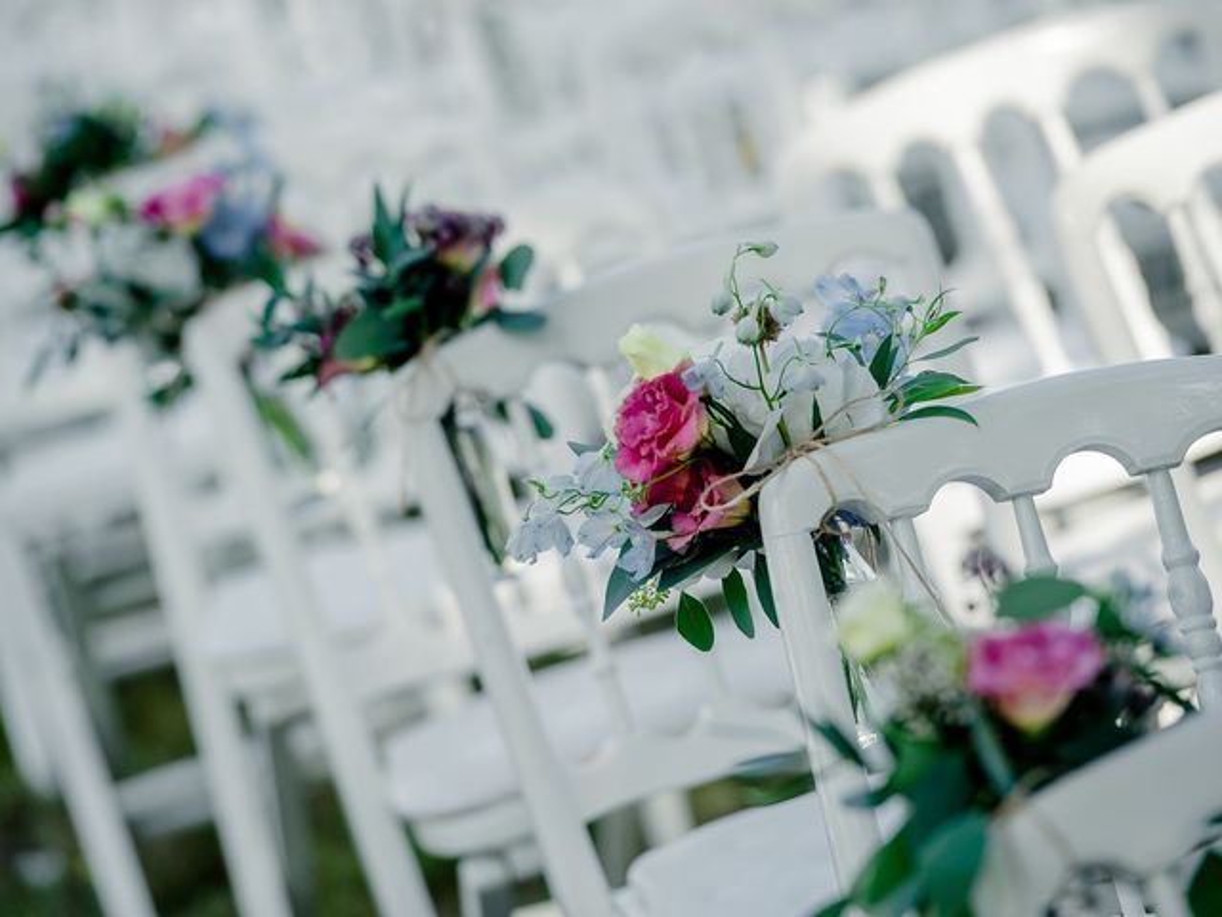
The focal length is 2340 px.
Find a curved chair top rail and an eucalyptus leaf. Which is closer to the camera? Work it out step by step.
Curved chair top rail: pixel (688, 293), depth ≈ 162.5 cm
Eucalyptus leaf: pixel (1037, 597), depth ≈ 106.2 cm
Comparison: 106.2 < 162.5
Closer to the camera: eucalyptus leaf
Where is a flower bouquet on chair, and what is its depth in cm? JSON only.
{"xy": [737, 438], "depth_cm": 126.1}
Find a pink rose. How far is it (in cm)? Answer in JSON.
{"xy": [1033, 671], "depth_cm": 103.7}
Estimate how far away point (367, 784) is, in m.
2.194
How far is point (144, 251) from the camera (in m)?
2.333
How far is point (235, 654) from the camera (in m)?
2.390
